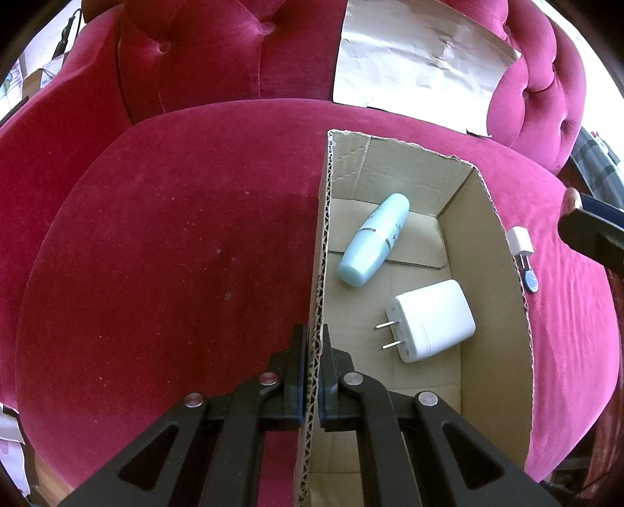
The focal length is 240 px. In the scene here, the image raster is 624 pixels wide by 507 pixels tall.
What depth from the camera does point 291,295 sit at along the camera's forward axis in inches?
6.27

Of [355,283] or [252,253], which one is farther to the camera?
[252,253]

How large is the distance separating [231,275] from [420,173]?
0.16 metres

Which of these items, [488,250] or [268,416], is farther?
[488,250]

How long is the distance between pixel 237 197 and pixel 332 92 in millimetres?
266

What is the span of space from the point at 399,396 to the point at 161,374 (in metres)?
0.14

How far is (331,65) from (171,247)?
13.57 inches

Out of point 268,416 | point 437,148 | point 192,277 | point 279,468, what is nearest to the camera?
point 268,416

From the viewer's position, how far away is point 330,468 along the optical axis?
0.348 feet

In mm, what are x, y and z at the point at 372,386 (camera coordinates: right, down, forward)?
(22, 38, 71)

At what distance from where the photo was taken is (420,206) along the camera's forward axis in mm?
187

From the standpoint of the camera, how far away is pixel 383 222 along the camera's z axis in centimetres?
15.4

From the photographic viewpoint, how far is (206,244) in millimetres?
174

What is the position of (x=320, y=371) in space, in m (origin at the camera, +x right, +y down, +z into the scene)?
(0.005, 0.036, 0.080)

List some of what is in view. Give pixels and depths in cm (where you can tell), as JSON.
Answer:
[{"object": "charger", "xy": [431, 320], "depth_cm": 12.6}, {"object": "sofa seat", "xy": [176, 254], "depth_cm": 16.9}, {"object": "small plug", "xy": [520, 243]}, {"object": "cardboard box", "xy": [488, 250], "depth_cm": 12.7}, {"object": "bottle", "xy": [373, 240], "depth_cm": 14.6}]

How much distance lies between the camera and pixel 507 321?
103 mm

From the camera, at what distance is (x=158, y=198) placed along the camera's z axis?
0.20m

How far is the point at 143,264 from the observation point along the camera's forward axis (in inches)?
6.41
